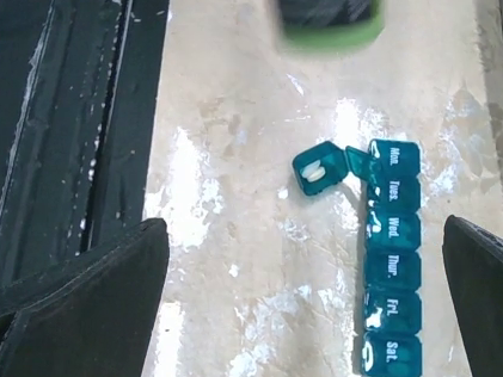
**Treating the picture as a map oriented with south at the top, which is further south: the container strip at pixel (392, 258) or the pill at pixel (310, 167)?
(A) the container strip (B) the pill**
(B) the pill

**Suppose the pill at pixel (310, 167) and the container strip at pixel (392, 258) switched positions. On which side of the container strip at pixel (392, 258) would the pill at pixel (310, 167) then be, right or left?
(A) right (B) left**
(A) right

